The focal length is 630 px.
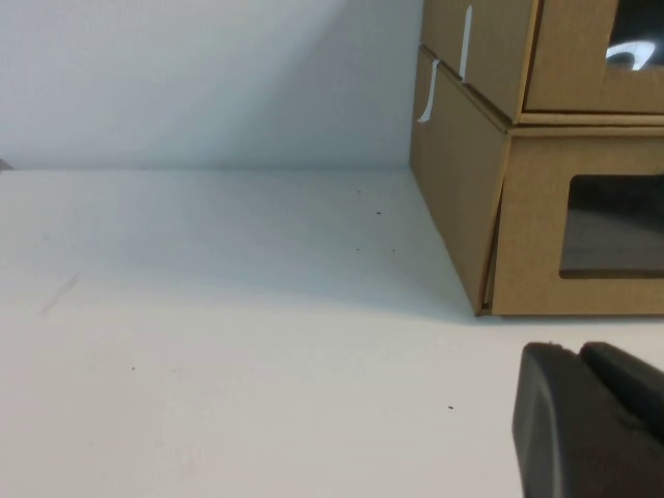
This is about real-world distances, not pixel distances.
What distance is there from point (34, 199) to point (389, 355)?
0.45 meters

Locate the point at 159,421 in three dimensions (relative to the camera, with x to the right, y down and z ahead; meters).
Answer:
(-0.098, 0.098, 0.376)

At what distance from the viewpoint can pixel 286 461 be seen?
347 mm

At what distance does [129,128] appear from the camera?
71.8cm

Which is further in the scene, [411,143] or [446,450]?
[411,143]

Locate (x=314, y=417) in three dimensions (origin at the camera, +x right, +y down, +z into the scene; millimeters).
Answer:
(-6, 96, 376)

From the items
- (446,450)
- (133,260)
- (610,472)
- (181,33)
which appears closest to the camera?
(610,472)

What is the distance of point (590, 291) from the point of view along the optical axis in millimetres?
444

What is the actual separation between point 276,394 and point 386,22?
1.399 feet

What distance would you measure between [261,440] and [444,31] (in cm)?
37.9

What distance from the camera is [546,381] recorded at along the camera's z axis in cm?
10.0

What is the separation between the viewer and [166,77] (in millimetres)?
685

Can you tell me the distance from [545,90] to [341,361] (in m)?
0.21

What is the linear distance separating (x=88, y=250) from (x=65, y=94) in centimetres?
22.9

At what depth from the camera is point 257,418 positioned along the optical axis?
376mm

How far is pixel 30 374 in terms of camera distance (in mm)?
418

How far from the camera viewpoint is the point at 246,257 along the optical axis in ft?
1.83

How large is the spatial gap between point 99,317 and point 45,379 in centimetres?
7.1

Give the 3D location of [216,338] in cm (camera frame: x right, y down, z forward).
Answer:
(-7.8, 5.9, 44.9)

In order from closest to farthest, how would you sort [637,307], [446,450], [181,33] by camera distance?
[446,450], [637,307], [181,33]

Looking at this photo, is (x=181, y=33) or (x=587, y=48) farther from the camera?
(x=181, y=33)

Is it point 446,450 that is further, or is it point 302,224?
point 302,224

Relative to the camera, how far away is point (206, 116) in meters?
0.71
